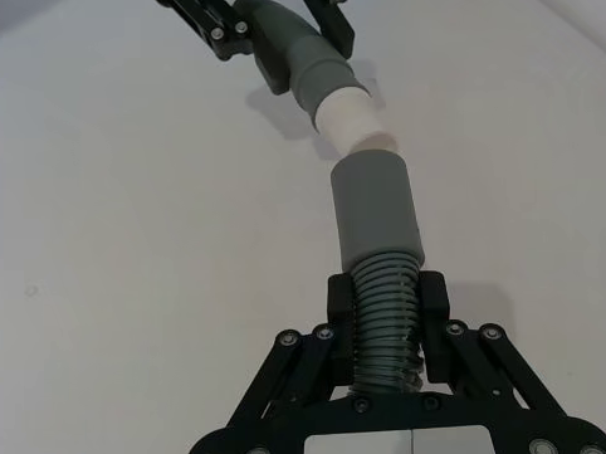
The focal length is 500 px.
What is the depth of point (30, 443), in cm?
23.4
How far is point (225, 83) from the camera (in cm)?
39.6
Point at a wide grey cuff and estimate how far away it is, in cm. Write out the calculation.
Location: (377, 206)
Endpoints: (336, 215), (412, 205)
Apparent size = sqrt((412 - 336)**2 + (215 - 205)**2) = 77 px
True size ~ 2.7 cm
Depth = focal length * true size / apparent size = 500 * 2.7 / 77 = 17.5 cm
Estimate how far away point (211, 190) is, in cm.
32.9
